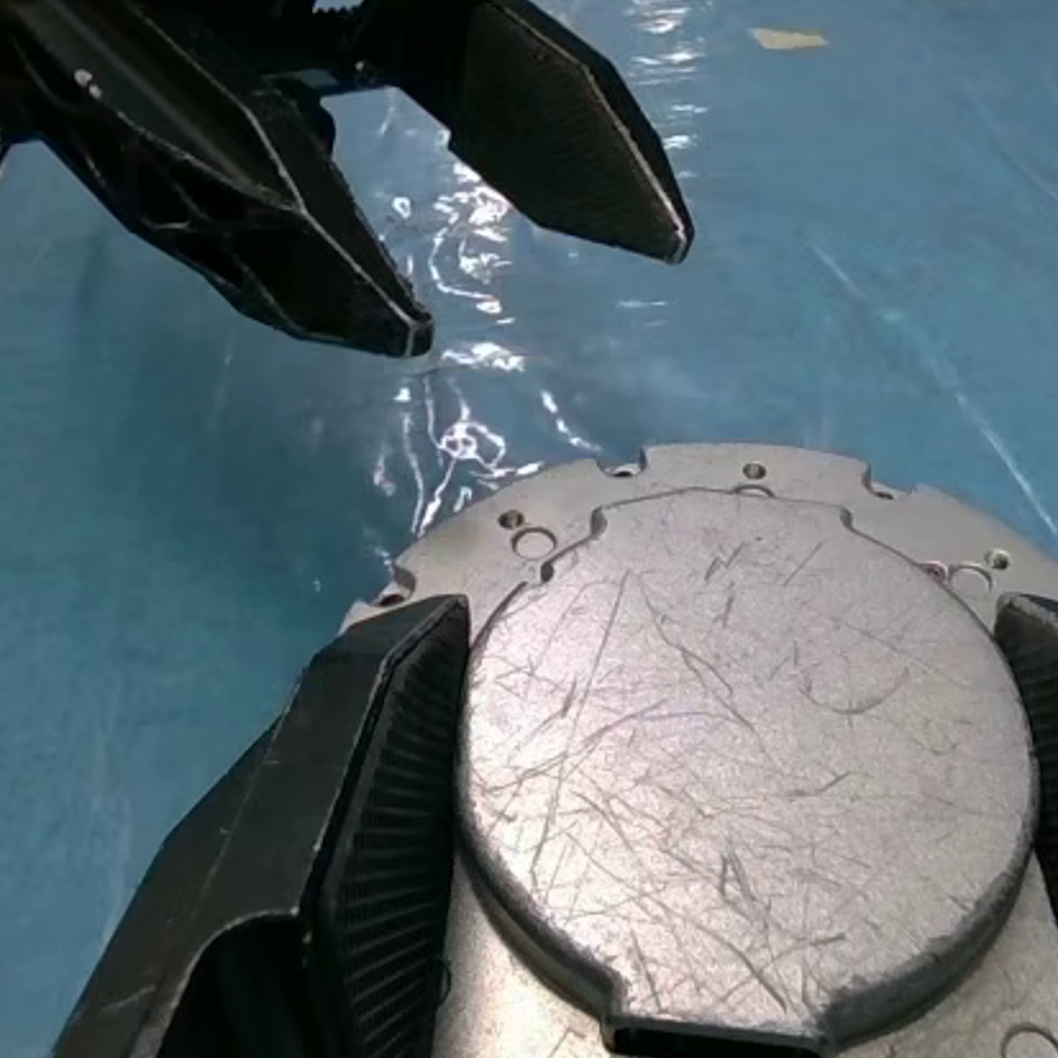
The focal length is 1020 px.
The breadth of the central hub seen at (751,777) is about 5.1 cm.
